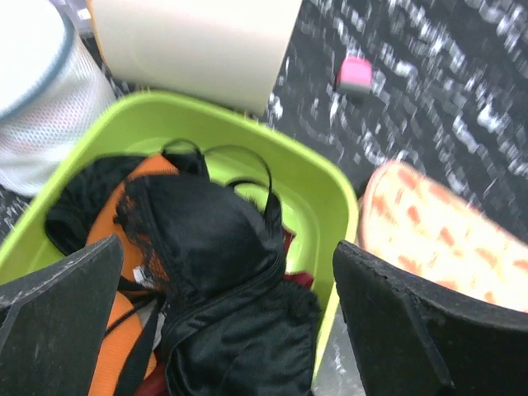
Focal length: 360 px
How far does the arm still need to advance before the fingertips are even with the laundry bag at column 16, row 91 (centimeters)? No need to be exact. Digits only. 18
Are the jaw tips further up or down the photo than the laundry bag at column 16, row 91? Down.
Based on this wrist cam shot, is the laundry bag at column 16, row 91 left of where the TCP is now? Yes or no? Yes.
